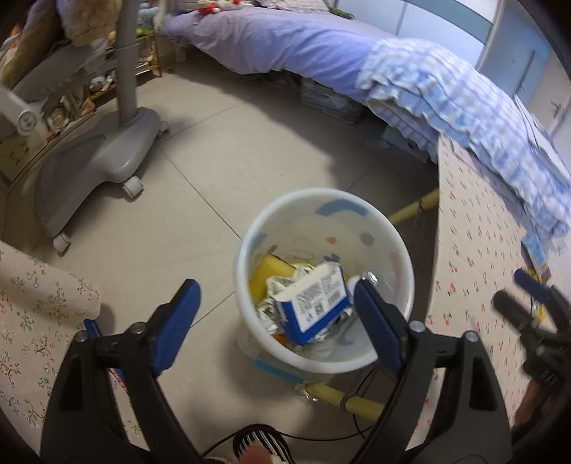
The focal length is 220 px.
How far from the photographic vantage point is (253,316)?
6.45 inches

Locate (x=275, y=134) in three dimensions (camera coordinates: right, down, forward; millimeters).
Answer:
(-6, -331, 754)

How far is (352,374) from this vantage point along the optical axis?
0.399 m

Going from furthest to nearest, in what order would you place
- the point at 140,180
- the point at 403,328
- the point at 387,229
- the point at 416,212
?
1. the point at 140,180
2. the point at 416,212
3. the point at 387,229
4. the point at 403,328

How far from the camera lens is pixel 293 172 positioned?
66.9cm

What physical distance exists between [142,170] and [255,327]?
0.688 metres

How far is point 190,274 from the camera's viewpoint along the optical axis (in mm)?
482

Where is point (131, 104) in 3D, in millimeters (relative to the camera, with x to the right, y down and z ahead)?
(-487, -402, 534)

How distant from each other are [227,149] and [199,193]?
7.80 inches

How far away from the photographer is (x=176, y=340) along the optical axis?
0.077 meters

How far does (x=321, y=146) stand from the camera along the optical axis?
2.452 ft

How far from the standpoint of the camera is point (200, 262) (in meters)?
0.500

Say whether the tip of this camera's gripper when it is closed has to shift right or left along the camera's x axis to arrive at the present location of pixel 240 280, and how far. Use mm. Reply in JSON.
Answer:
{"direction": "left", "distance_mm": 30}

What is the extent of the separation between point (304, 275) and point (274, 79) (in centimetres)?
105.9

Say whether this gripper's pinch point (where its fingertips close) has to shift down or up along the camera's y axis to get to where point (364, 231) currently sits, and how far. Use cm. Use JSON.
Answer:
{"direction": "up", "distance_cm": 2.7}

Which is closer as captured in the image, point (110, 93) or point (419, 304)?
point (419, 304)

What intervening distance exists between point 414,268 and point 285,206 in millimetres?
533

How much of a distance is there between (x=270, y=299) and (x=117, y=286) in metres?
0.466

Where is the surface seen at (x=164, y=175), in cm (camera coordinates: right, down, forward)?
(-35.4, -15.5, 61.8)

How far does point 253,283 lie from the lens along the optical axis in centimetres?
27.3

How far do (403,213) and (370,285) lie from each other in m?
0.511

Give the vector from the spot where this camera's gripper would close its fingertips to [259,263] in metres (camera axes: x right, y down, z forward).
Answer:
(-0.021, 0.014, 0.144)

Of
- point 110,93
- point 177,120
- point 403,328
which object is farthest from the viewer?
point 110,93

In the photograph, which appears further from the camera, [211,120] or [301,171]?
[211,120]

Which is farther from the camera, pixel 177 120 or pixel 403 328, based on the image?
pixel 177 120

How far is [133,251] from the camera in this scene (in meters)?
0.489

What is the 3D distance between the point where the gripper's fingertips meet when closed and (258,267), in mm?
146
